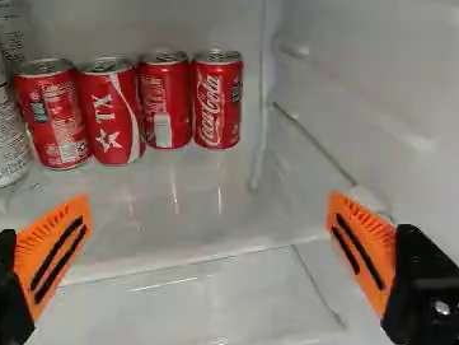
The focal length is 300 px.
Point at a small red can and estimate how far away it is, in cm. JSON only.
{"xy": [108, 78], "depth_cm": 28.0}
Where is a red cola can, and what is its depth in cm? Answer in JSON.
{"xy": [164, 68], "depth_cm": 30.7}
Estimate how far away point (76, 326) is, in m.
0.357
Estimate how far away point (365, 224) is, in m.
0.143
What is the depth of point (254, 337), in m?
0.346
